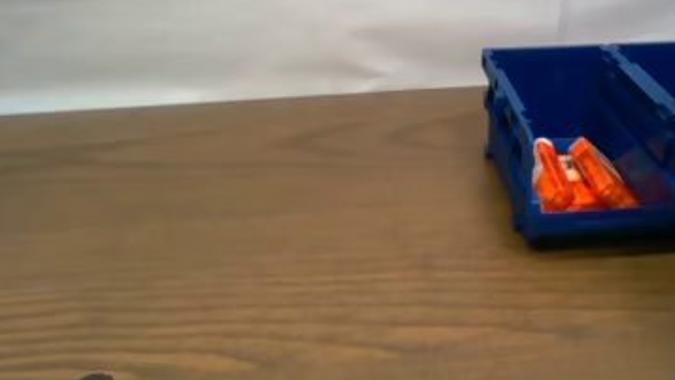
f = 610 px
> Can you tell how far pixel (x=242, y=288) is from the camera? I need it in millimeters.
379 mm
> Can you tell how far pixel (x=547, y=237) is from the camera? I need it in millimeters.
379 mm
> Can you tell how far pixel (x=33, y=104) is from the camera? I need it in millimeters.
629 mm
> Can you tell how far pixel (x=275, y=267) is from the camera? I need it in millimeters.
395 mm
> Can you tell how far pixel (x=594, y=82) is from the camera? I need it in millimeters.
462 mm
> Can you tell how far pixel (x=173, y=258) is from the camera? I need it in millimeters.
412 mm
